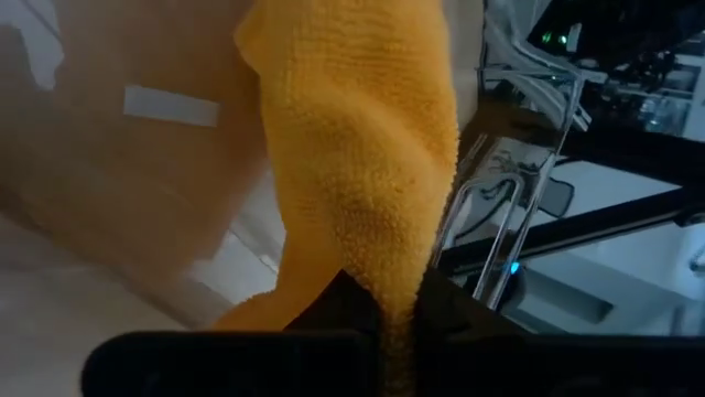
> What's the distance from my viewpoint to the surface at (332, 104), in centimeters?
The surface at (332, 104) is at a depth of 8.2 cm.
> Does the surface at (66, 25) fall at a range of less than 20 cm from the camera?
Yes
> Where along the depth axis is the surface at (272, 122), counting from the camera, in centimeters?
Relative to the camera, the surface at (272, 122) sits at a depth of 8.8 cm.
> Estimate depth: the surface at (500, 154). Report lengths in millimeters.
The distance between the lens and the surface at (500, 154) is 396 mm.
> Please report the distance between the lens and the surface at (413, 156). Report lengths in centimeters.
The camera sees the surface at (413, 156) at a depth of 8.4 cm.
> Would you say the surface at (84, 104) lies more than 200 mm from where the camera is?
No
